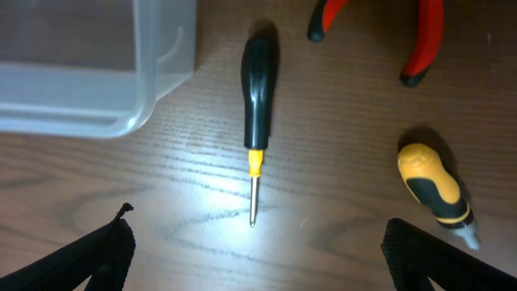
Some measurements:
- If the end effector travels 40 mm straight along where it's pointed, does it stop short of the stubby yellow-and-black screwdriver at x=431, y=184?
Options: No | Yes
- Yes
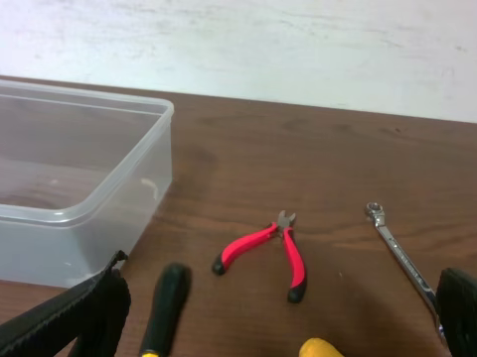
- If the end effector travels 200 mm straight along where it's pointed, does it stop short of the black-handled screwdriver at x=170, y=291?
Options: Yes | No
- No
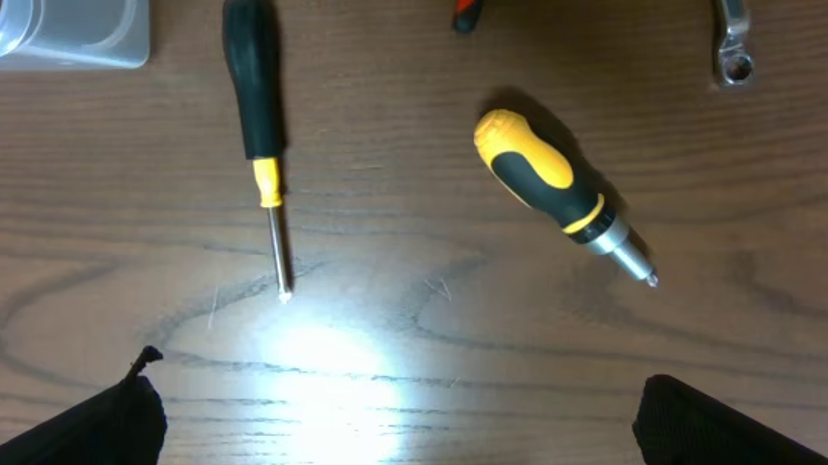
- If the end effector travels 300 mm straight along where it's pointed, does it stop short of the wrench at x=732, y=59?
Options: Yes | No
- No
